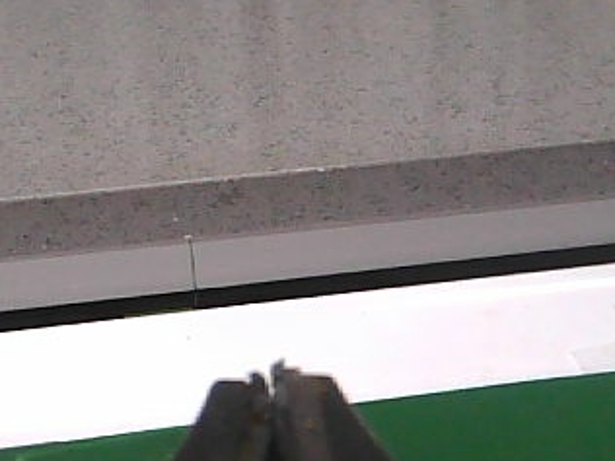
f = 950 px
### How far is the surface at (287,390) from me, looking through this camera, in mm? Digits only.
114

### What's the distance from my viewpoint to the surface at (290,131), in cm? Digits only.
58.9

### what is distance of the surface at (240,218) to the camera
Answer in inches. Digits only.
22.1

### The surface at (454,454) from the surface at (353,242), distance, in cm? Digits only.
21.2

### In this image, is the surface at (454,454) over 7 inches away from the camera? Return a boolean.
True

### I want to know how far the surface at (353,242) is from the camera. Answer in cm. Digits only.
59.6

